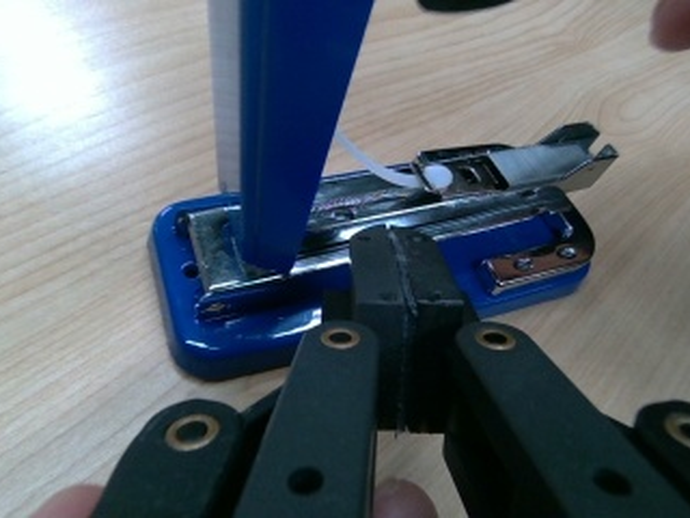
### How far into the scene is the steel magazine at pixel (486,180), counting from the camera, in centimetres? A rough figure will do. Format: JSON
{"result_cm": 13}

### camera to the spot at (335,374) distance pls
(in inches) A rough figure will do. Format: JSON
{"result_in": 2}

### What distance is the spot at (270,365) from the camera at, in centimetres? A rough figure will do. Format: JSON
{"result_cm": 12}

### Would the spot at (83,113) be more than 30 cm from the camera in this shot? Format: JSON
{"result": false}

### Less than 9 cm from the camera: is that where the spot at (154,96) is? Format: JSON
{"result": false}

